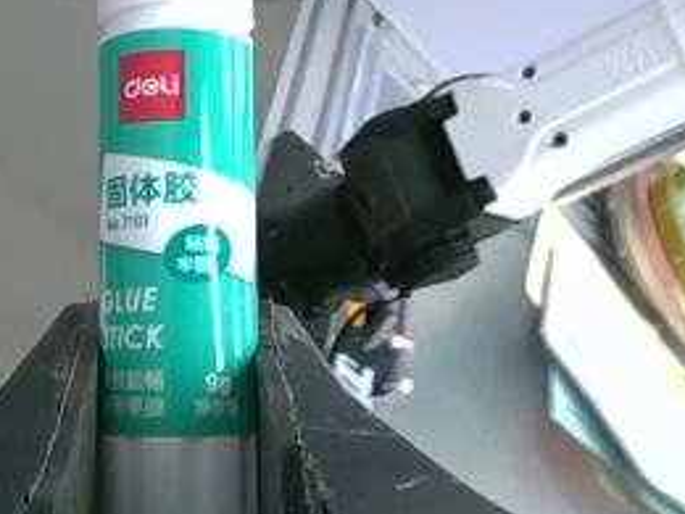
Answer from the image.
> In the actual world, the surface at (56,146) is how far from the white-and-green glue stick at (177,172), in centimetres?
42.6 cm
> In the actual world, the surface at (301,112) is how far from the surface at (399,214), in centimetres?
21.0 cm
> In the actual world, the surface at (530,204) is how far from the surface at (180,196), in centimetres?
40.8 cm
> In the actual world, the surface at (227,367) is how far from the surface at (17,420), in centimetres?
3.0 cm
